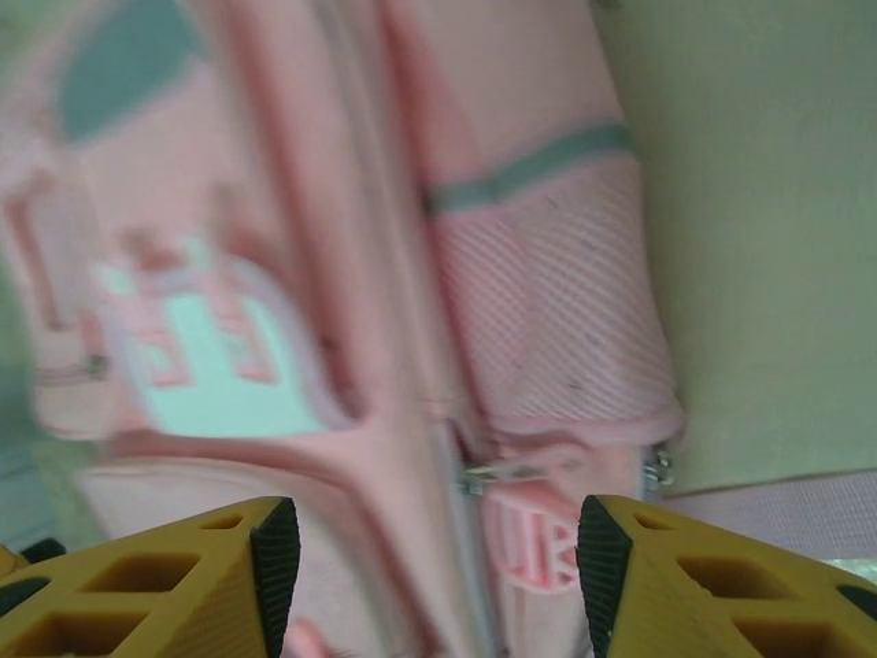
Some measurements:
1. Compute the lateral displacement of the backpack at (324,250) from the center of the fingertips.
3.6 centimeters left.
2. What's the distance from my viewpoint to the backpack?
Around 16.0 centimeters.
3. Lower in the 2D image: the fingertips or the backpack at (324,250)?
The fingertips.
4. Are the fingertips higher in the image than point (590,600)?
Yes.
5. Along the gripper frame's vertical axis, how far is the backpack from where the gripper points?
2.4 centimeters up.
